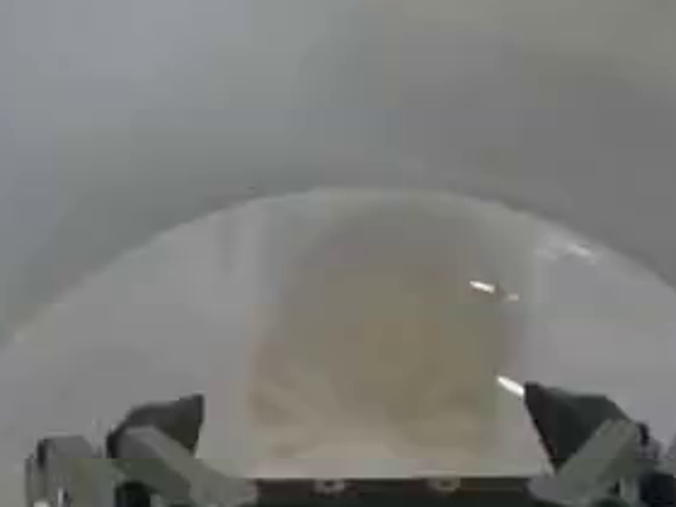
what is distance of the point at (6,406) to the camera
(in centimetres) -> 23.5 cm.
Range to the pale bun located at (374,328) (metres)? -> 0.251 m.
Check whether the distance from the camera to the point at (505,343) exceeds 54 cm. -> No.
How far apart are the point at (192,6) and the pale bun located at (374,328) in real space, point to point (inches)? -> 5.1 in.
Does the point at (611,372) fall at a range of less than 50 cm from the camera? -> Yes.
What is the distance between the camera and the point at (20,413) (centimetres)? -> 23.6 cm.
